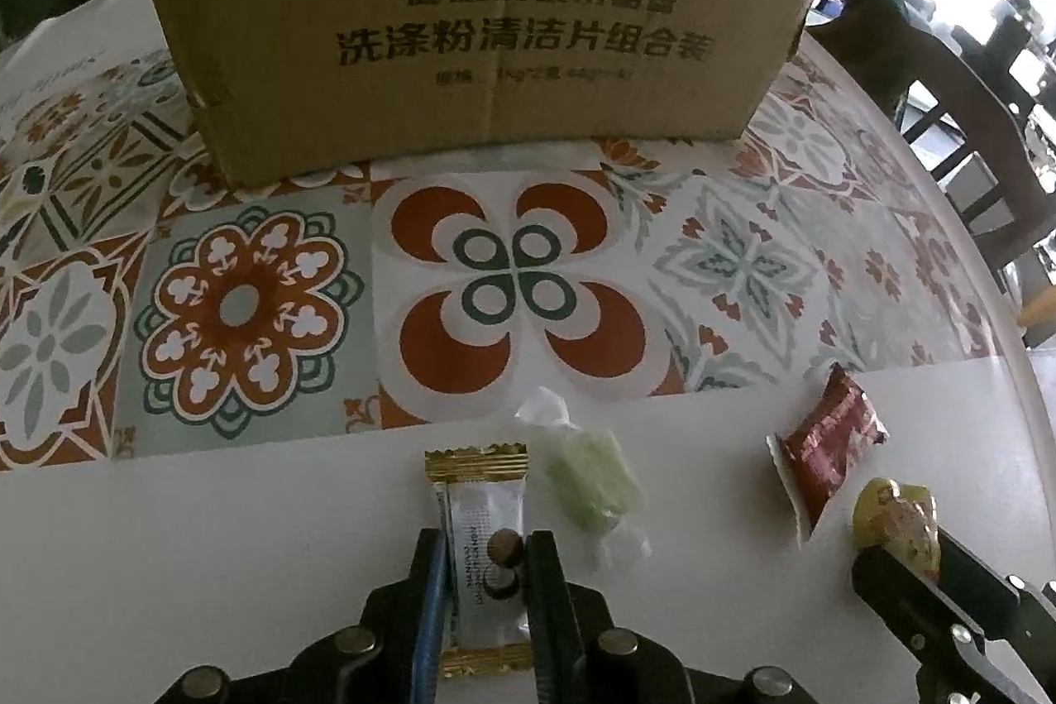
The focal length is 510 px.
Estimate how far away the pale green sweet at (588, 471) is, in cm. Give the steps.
Actual size ~ 2.7 cm
Endpoints: (569, 434), (616, 523)
Apparent size = sqrt((616 - 569)**2 + (523 - 434)**2) = 101 px
Depth = focal length * actual size / apparent size = 510 * 2.7 / 101 = 13.6 cm
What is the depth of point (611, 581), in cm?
12.5
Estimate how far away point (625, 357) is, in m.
0.15
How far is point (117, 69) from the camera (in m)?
0.21
